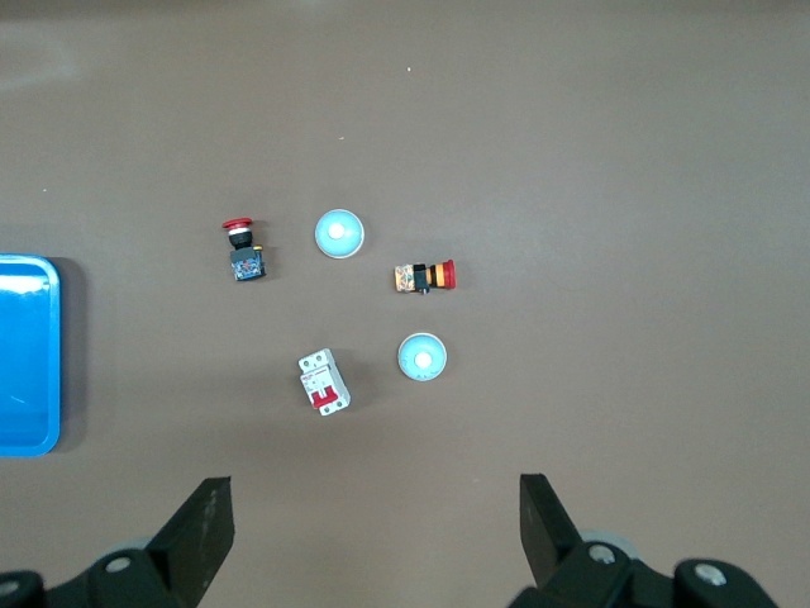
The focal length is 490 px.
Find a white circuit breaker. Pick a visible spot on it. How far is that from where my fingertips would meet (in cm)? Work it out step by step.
Where the fingertips would meet: pixel (375, 484), depth ≈ 16.4 cm
White circuit breaker: pixel (322, 380), depth ≈ 59.6 cm
Ahead = object depth - fingertip depth = 59.6 - 16.4 = 43.2 cm
Right of the fingertips ≈ -9.3 cm
Down from the fingertips ≈ 3.1 cm
Straight-line distance = √(ahead² + right² + down²) = √(43.2² + (-9.3)² + 3.1²) = 44.3 cm
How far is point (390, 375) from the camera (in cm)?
66.2
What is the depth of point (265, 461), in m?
0.664
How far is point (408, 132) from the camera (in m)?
0.650
